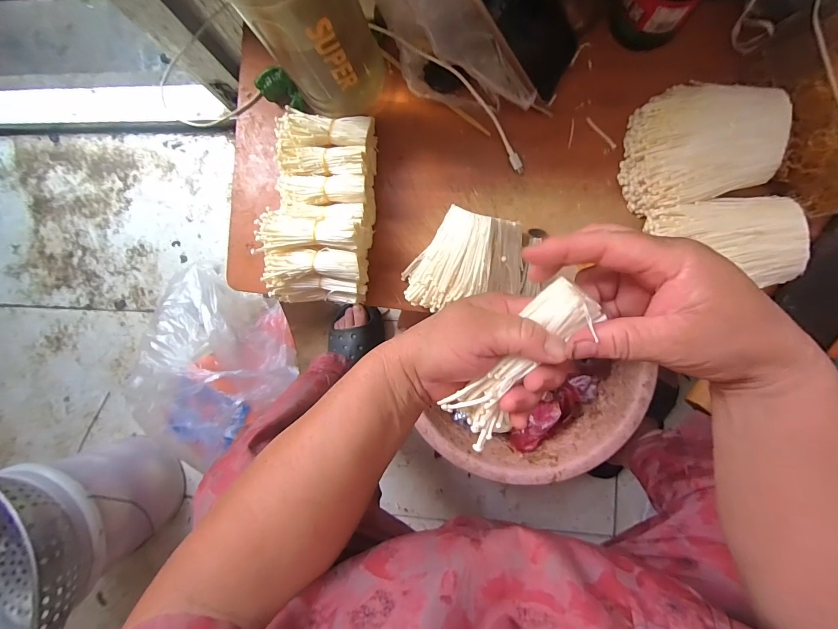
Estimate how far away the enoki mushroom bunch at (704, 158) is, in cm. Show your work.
Endpoints: (619, 162), (792, 117)
Actual span: about 19.0 cm
Span in pixels = sqrt((792 - 619)^2 + (162 - 117)^2) = 179 px
Focal length: about 370 px
Depth = focal length * actual span / span in pixels = 370 * 19.0 / 179 = 39.3 cm
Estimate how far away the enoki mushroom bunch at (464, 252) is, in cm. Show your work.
Endpoints: (402, 273), (526, 273)
Actual span: about 14.4 cm
Span in pixels = 526 - 402 = 124 px
Depth = focal length * actual span / span in pixels = 370 * 14.4 / 124 = 43.0 cm
